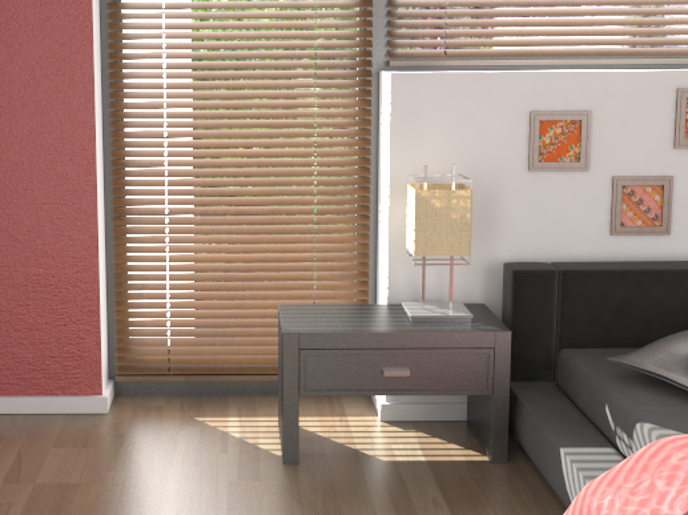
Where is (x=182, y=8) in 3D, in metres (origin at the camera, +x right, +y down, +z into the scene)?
(-0.57, -0.88, 4.12)

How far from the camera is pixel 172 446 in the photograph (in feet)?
12.6

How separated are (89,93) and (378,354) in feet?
4.38

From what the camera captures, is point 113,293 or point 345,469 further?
point 113,293

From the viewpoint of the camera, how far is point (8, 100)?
395cm

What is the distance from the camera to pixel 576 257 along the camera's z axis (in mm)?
4129

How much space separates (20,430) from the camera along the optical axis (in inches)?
156

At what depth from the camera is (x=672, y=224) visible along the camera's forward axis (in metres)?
4.14

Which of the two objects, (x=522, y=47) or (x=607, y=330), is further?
(x=522, y=47)

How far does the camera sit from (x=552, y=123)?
159 inches

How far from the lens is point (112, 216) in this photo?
426 centimetres

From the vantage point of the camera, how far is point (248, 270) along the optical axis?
4.31 m

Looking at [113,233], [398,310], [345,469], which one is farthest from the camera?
[113,233]

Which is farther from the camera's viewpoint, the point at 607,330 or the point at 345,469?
the point at 607,330

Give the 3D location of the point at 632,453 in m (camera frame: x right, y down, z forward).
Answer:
(0.76, 0.52, 3.24)

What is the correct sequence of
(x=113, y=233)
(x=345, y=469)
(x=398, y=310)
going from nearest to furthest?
(x=345, y=469) < (x=398, y=310) < (x=113, y=233)

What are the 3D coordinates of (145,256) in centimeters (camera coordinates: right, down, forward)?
(-73, 0, 428)

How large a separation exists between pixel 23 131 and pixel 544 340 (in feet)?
6.21

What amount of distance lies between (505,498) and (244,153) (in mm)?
1546

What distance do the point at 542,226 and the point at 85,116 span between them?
5.26 ft

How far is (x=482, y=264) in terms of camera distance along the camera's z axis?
13.5 feet

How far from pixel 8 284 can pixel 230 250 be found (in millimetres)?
807

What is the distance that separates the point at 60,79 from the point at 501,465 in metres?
1.93
